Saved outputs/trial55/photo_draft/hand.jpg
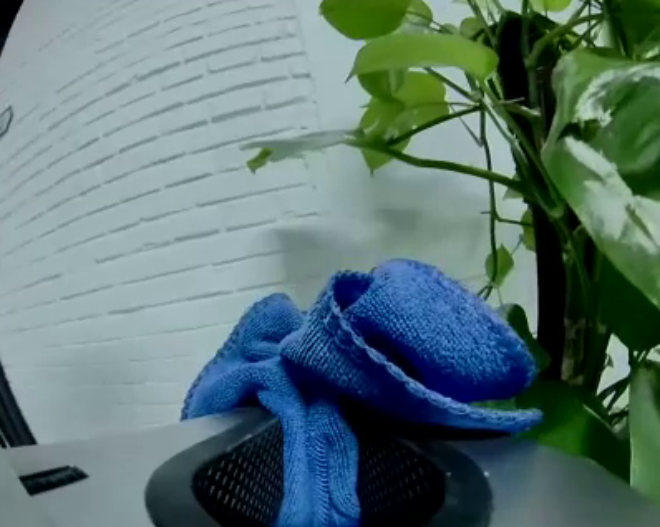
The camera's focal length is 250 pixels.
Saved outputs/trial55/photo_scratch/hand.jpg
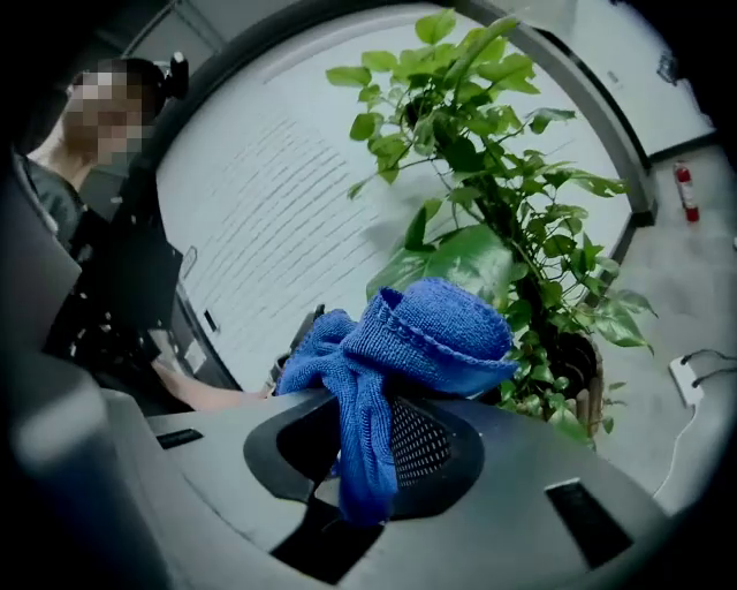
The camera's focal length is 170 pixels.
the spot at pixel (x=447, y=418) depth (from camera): 5.7 cm
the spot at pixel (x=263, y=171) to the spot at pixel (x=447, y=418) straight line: 126.4 cm
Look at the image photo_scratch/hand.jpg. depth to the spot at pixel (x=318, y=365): 9.0 cm
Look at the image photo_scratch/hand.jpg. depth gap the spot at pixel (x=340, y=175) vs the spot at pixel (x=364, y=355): 69.9 cm
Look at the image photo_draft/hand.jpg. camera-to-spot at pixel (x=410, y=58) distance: 16.3 cm
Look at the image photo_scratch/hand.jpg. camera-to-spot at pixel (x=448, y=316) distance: 7.9 cm
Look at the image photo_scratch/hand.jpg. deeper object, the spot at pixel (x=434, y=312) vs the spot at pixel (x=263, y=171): the spot at pixel (x=263, y=171)
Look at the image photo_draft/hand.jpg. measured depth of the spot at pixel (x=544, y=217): 22.5 cm
